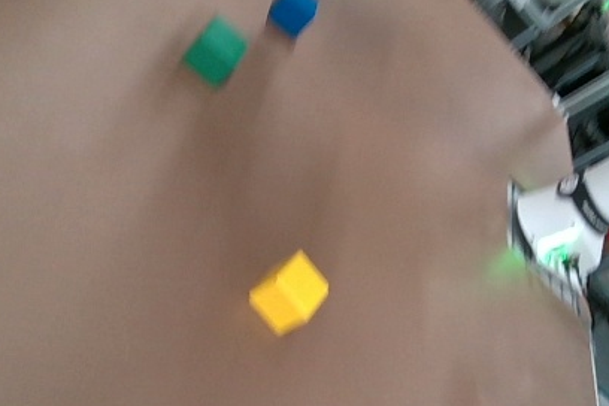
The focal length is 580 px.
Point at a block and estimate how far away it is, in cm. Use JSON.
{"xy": [288, 296], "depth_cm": 56.3}
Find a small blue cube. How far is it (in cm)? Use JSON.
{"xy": [294, 5], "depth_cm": 80.2}
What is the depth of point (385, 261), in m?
0.774
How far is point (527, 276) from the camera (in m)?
1.059
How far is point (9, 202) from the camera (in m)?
0.457
